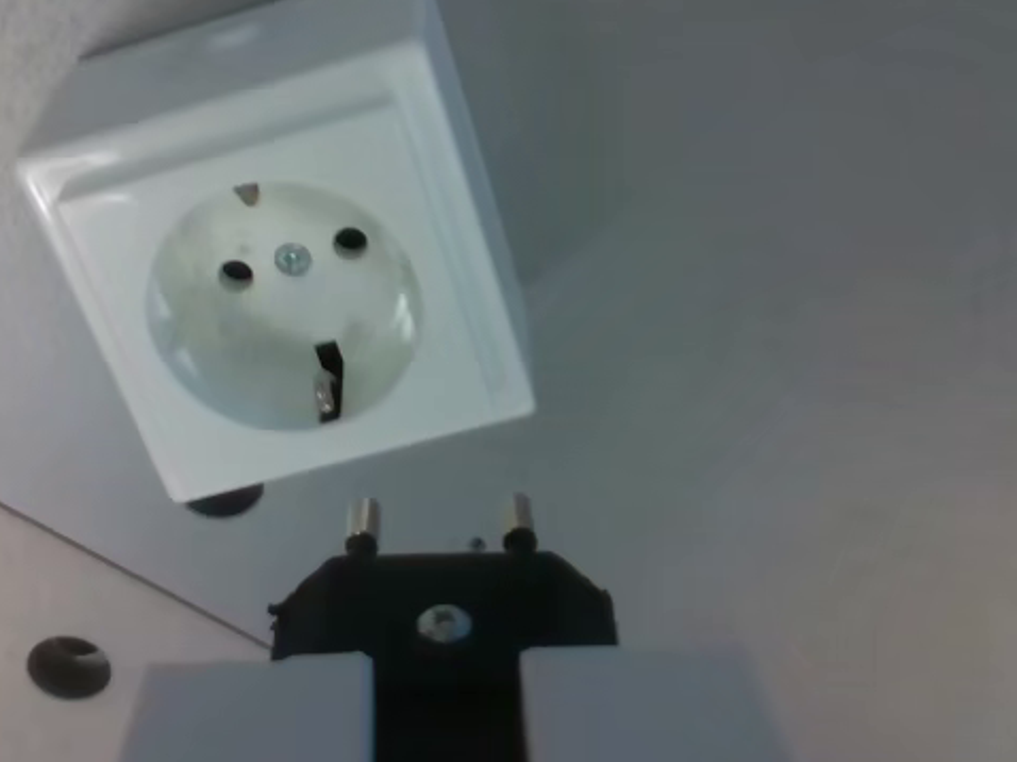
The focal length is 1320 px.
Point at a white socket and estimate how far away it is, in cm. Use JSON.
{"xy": [256, 188], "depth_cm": 18.3}
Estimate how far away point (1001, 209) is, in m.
0.23
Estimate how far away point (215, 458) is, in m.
0.20
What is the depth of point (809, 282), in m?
0.24
